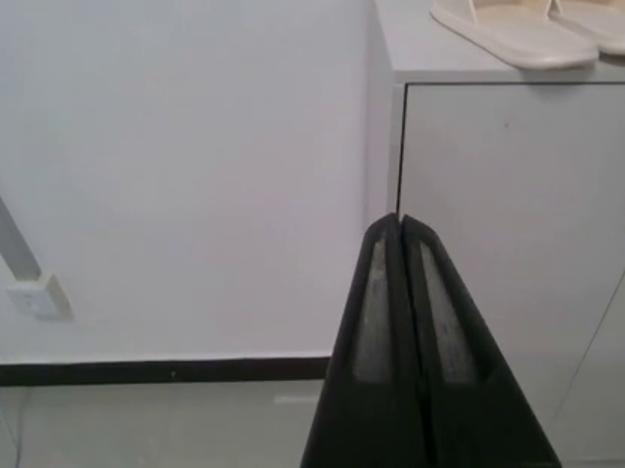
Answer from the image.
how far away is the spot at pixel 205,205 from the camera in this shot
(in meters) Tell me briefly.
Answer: About 0.68 m.
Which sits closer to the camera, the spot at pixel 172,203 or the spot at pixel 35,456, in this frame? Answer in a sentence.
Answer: That would be the spot at pixel 172,203.
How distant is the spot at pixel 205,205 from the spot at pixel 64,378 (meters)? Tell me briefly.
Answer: Best guess: 0.47 m.
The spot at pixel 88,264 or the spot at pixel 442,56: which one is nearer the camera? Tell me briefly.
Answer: Closer: the spot at pixel 442,56
